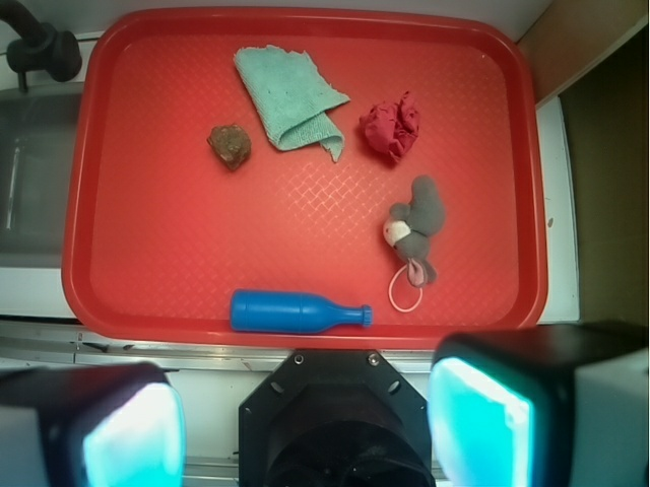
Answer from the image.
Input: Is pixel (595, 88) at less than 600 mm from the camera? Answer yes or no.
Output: yes
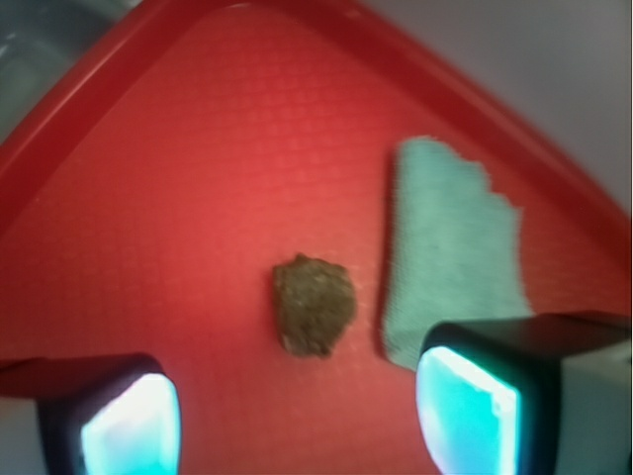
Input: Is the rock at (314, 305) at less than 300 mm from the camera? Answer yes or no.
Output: yes
